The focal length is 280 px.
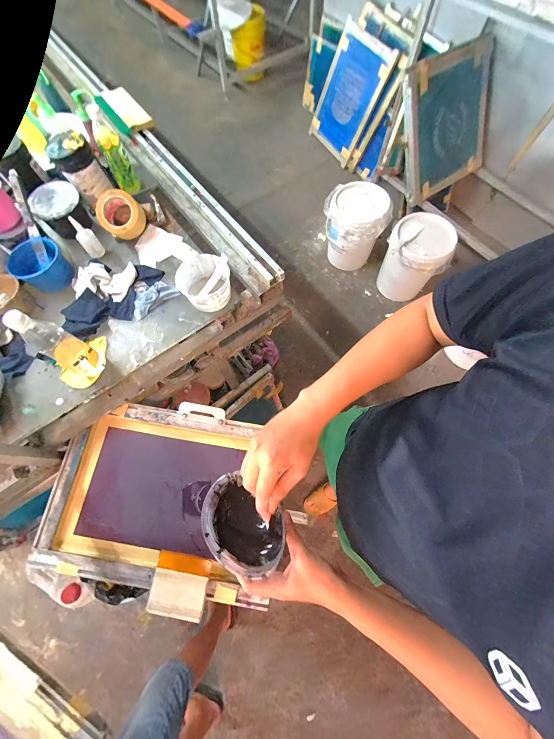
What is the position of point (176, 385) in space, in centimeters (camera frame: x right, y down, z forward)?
(-27.8, 4.5, 76.5)

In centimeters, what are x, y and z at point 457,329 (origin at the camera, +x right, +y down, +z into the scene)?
(20.0, -4.4, 30.8)

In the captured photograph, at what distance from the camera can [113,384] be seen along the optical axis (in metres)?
0.667

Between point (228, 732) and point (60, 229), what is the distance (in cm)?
175.8

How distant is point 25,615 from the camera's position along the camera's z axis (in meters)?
1.154

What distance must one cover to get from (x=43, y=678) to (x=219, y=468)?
1.652 feet

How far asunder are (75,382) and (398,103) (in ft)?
5.768

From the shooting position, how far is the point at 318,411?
0.368 metres

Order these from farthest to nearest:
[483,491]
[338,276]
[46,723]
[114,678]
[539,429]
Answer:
1. [338,276]
2. [114,678]
3. [46,723]
4. [483,491]
5. [539,429]

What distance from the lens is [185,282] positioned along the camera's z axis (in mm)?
690

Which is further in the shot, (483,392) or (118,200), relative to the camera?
(118,200)

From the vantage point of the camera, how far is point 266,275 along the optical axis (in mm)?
711

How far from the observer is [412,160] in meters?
1.403

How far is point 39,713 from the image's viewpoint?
1.753 ft

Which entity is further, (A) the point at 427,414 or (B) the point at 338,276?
(B) the point at 338,276

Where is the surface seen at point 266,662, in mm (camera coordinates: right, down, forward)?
(-42, 1114, 1057)

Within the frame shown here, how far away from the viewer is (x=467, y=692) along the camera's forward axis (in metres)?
0.308

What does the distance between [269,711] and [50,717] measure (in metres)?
0.854

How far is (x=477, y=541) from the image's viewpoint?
21.9cm

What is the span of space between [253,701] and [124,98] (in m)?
2.257

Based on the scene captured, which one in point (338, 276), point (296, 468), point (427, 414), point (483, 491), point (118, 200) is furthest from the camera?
point (338, 276)

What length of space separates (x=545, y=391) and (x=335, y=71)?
2.494m

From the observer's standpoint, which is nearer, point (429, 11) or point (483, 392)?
point (483, 392)
